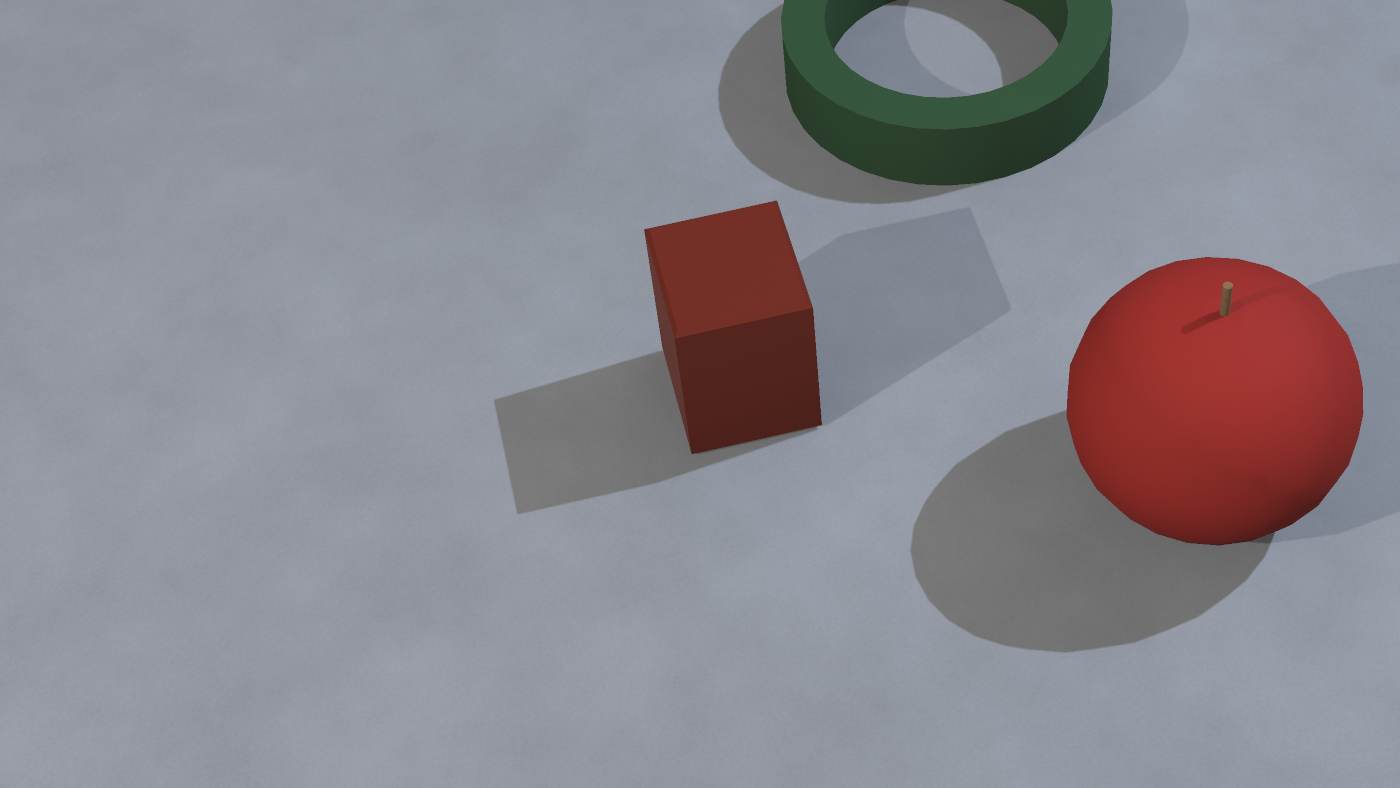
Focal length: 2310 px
- The spot at pixel (557, 58) vs the spot at pixel (1061, 377): is the first one farther from the camera?
a: No b: Yes
- b: Yes
- Roughly how far is the spot at pixel (1061, 377) from the block at (735, 326) in the actual scene?
a: 15.2 cm b: 10.5 cm
- b: 10.5 cm
- Where along the depth axis is the block at (735, 326), counting from the camera?
a: 186.9 cm b: 35.2 cm c: 107.2 cm d: 61.4 cm
- d: 61.4 cm
- The spot at pixel (1183, 343) — depth?
a: 57.5 cm b: 121.7 cm
- a: 57.5 cm
- How much distance separates the camera from the spot at pixel (143, 175)?
a: 53.2 cm b: 74.5 cm c: 146.3 cm d: 104.4 cm
- b: 74.5 cm
- what is distance of the spot at pixel (833, 117) to the camera
a: 119.7 cm b: 71.0 cm
- b: 71.0 cm
